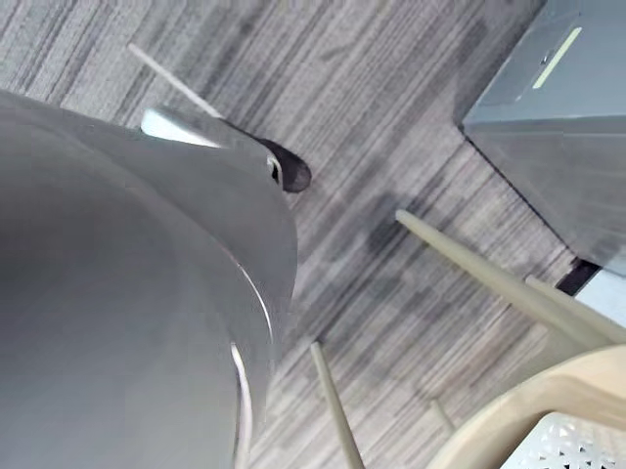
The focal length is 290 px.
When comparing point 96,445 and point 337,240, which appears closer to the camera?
point 96,445

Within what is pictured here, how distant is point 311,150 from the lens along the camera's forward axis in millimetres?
562

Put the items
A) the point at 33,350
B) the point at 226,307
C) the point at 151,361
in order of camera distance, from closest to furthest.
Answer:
1. the point at 33,350
2. the point at 151,361
3. the point at 226,307

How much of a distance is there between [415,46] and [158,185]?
24.24 inches

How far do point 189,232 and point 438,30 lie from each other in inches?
26.23

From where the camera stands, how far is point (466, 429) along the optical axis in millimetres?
291

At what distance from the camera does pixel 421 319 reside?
2.381ft

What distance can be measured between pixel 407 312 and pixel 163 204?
67.9 centimetres

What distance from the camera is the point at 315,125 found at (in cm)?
55.6

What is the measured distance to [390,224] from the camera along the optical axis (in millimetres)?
637

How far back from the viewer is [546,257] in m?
0.710

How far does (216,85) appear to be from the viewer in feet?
1.688

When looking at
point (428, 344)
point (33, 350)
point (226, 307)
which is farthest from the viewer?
point (428, 344)

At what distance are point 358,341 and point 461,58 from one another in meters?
0.646

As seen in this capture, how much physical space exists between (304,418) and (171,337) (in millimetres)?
818

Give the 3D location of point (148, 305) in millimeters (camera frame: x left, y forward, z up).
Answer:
(53, 90, -20)

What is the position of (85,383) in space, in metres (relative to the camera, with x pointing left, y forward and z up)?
(0.054, 0.067, -0.033)

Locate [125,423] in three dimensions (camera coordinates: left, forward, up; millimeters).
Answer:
(49, 73, -46)

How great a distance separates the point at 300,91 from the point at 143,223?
0.516m

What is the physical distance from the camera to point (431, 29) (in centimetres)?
57.2

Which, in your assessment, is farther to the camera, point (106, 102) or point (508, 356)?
point (508, 356)

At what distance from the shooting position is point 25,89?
1.566 ft

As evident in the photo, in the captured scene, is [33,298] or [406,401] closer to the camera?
[33,298]
